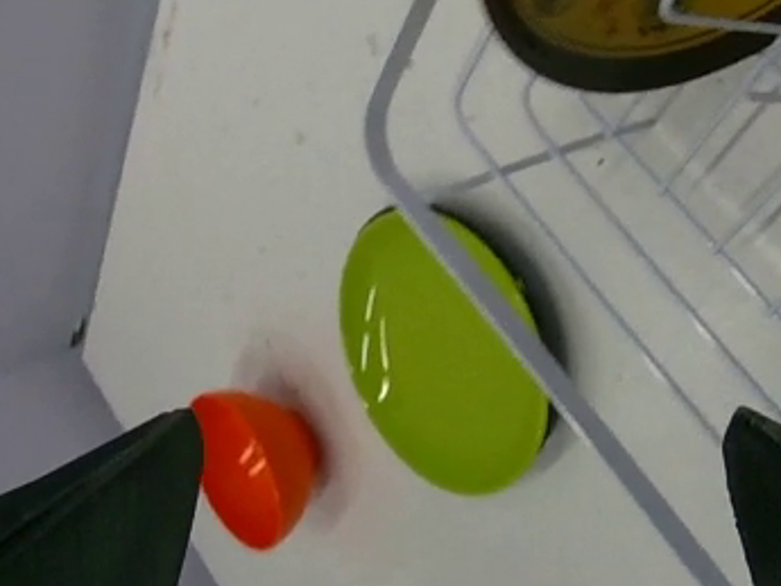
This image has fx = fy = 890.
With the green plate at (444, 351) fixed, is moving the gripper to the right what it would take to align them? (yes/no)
No.
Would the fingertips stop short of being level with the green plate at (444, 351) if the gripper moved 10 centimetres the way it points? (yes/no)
Yes.
